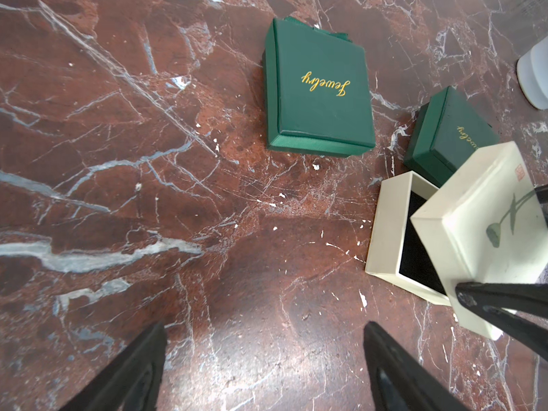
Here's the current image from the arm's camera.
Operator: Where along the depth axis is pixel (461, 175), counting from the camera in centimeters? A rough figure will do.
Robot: Looks like 16 cm.
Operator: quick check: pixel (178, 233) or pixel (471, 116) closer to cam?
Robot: Pixel (178, 233), it seems.
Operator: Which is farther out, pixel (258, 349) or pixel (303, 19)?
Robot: Pixel (303, 19) is farther.
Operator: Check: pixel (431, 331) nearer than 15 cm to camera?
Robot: no
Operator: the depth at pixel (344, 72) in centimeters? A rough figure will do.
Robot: Estimated at 19 cm.
